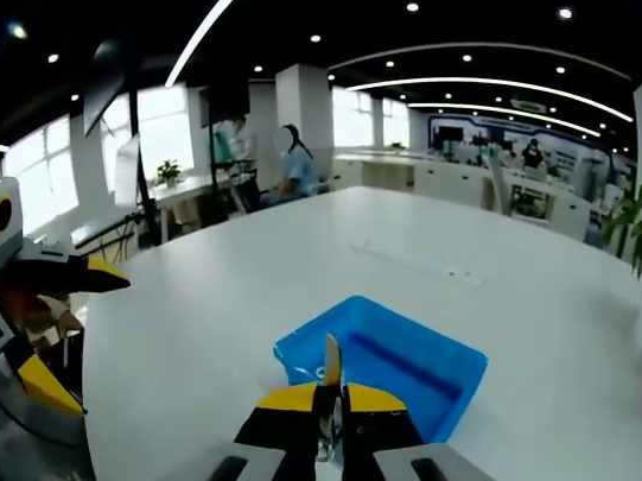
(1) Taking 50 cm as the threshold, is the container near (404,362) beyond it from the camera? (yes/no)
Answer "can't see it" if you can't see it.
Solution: no
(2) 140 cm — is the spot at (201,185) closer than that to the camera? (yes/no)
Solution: no
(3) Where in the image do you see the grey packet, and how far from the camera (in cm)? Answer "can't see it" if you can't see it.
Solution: can't see it
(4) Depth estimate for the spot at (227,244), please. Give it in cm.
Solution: approx. 60 cm
